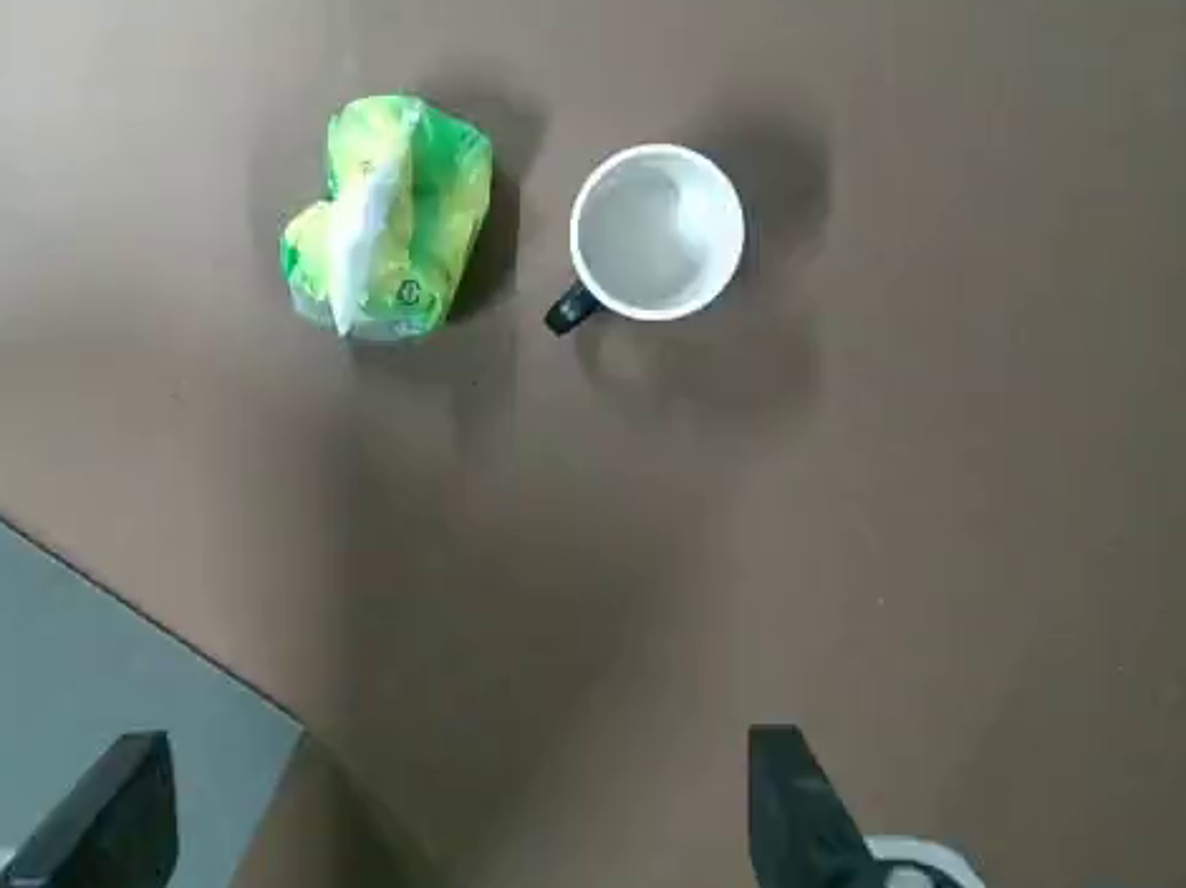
**Question:** if the fingers only open to 15 cm, is the yellow-green soft tissue packet narrow enough for them? (Y/N)
**Answer:** Y

**Question:** Toward the yellow-green soft tissue packet: must the white mug shift left or right in the frame?
**Answer:** Left

